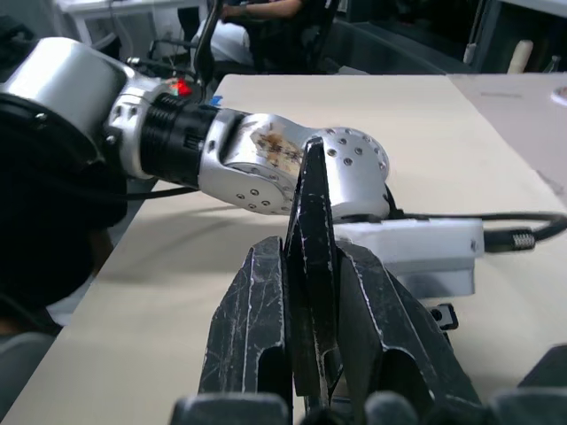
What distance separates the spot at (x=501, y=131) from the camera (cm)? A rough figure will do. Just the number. 43
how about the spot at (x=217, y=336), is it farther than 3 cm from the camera yes
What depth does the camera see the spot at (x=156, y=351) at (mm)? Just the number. 205
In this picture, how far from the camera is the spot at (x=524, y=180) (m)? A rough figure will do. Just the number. 0.34
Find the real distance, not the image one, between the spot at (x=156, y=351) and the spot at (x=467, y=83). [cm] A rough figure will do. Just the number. 60
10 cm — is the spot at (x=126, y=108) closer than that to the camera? no
